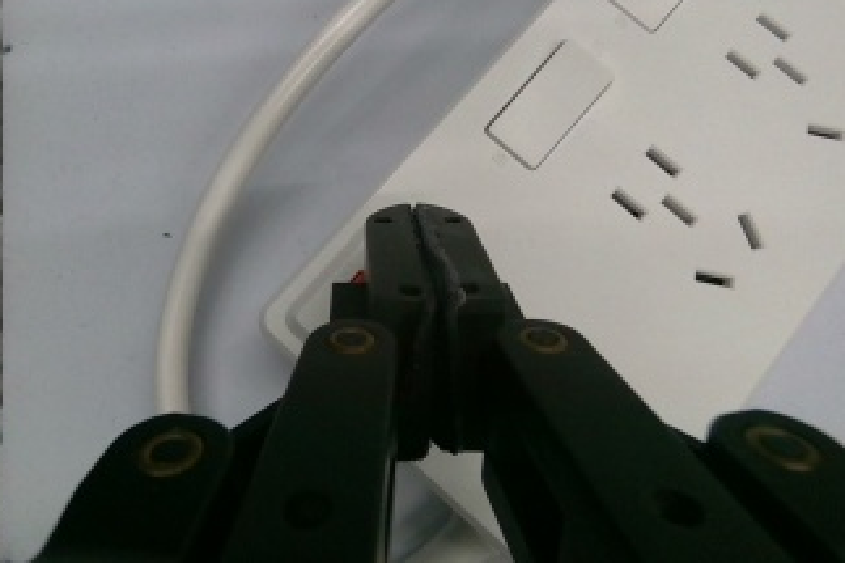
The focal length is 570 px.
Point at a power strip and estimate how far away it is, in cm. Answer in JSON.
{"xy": [673, 155], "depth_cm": 12.2}
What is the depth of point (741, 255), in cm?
11.9
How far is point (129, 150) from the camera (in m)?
0.144
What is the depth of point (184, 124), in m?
0.145
